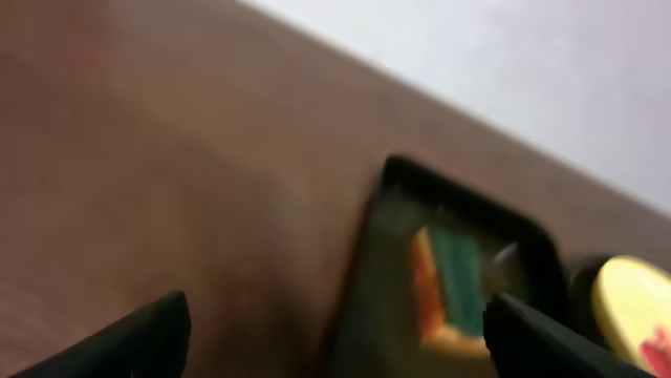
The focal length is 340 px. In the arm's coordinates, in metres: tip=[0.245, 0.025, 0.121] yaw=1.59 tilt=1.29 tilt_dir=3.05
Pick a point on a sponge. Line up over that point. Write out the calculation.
Sponge: pixel (451, 284)
Going straight down, the gripper lands: below the image
Gap right in the image ~ 0.129 m
Gap up in the image ~ 0.092 m
Image right, in the arm's axes = (cos(yaw), sin(yaw)) = (cos(1.59), sin(1.59)) = (-0.019, 1.000)
Image up, in the arm's axes = (-sin(yaw), cos(yaw)) = (-1.000, -0.019)
Move = gap right * image right + gap up * image up = 0.129 * (-0.019, 1.000) + 0.092 * (-1.000, -0.019) = (-0.094, 0.127) m
New position = tip + move = (0.245, 0.025) + (-0.094, 0.127) = (0.151, 0.152) m
Length of the move = sqrt((-0.094)**2 + 0.127**2) = 0.158 m
Already lined up (within 0.02 m)? 0.158 >= 0.02, so no
